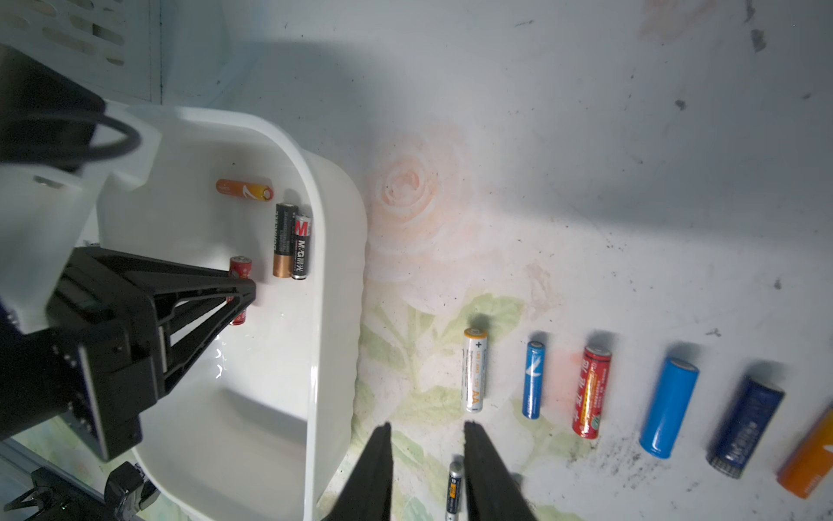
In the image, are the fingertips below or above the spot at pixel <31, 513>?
above
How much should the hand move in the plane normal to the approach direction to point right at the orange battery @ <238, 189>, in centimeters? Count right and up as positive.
(-13.3, +4.1)
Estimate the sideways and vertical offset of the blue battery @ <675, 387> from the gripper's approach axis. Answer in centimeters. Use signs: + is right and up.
(+12.9, -2.9)
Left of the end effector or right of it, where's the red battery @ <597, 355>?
right
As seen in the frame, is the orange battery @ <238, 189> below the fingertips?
no
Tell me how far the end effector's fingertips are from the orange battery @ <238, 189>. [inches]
8.0
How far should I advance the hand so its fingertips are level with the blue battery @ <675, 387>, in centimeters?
4.6
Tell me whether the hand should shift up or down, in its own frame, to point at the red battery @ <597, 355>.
down
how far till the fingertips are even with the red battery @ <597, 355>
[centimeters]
5.9
